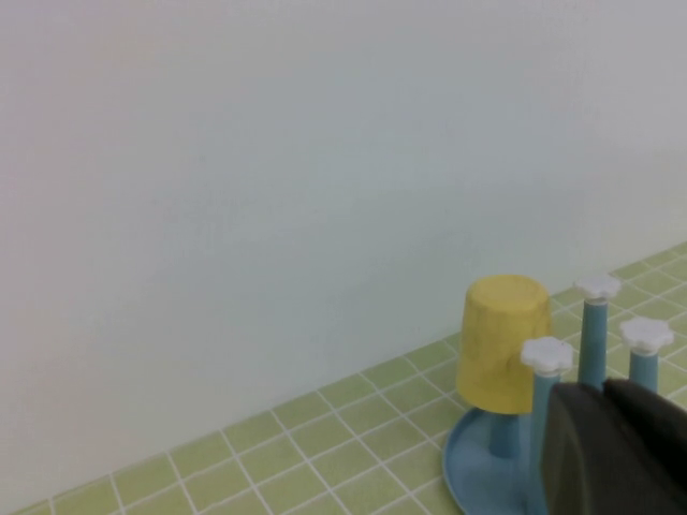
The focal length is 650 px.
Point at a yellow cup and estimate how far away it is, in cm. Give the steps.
Position in the image: (507, 311)
Opposite edges: (497, 412), (512, 275)
Apparent span = √((512 − 497)² + (412 − 275)²) = 138 px
Real span ≈ 9.9 cm
Distance = focal length × real span / apparent span = 650 × 9.9 / 138 = 46.6 cm
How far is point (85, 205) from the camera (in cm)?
45.5
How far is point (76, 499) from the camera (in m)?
0.535
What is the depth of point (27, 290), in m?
0.460
